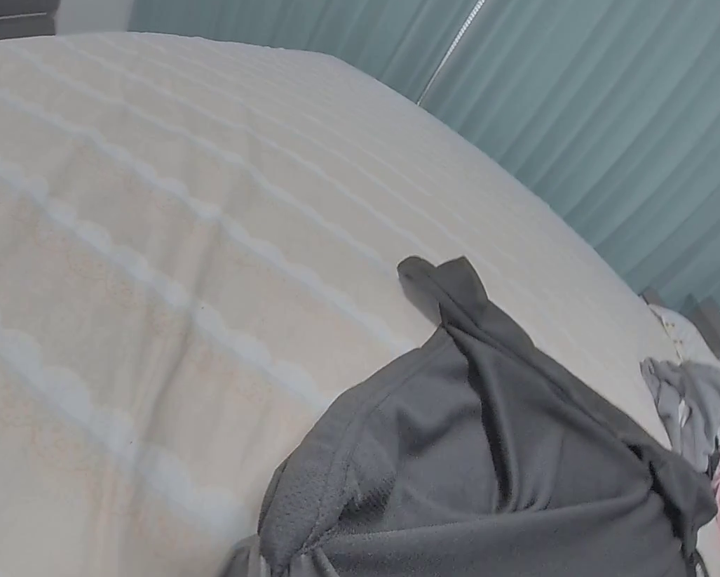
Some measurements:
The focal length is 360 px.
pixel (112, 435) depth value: 10.9 cm
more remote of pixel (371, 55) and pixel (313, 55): pixel (371, 55)
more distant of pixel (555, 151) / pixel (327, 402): pixel (555, 151)
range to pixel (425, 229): 39.9 cm
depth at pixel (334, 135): 47.4 cm
